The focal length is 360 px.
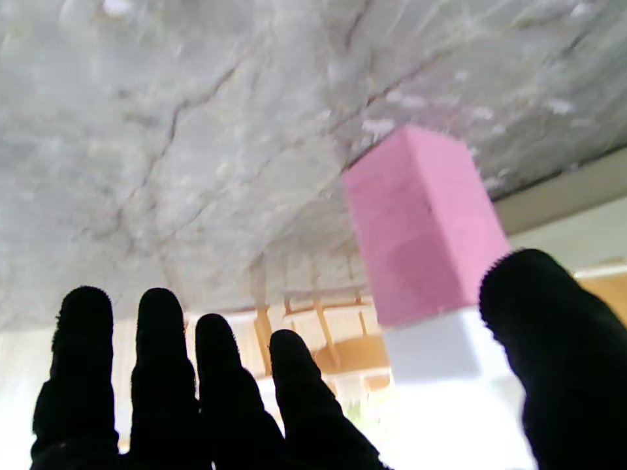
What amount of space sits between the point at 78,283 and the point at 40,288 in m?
0.040

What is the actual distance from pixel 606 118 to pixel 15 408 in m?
0.688

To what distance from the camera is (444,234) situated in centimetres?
18.5

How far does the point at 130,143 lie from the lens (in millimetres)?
178

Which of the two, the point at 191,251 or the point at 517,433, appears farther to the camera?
the point at 517,433

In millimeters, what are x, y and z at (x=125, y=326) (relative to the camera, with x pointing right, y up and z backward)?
(-299, -146, -531)

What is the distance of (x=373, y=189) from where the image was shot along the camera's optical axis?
0.223 metres

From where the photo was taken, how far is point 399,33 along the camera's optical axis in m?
0.153

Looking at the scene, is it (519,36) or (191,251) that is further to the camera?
(191,251)

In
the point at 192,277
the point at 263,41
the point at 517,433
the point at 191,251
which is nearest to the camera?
the point at 263,41

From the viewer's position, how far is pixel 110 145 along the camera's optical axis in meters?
0.175

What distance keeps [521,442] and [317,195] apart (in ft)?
1.616

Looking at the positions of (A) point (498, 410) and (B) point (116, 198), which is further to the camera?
(A) point (498, 410)

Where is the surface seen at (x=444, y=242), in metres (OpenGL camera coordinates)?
(0.063, -0.004, -0.183)

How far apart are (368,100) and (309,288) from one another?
37.7cm

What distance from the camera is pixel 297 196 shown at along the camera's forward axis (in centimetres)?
26.7

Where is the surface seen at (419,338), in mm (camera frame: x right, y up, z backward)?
(53, -53, -190)

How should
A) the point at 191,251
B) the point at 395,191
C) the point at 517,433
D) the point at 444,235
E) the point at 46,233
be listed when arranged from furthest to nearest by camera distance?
the point at 517,433 > the point at 191,251 > the point at 46,233 > the point at 395,191 > the point at 444,235

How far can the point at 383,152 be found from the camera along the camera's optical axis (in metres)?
0.220

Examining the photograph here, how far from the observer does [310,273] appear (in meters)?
0.459

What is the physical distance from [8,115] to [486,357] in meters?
0.238

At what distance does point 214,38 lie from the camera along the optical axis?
135mm

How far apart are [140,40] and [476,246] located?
0.592ft
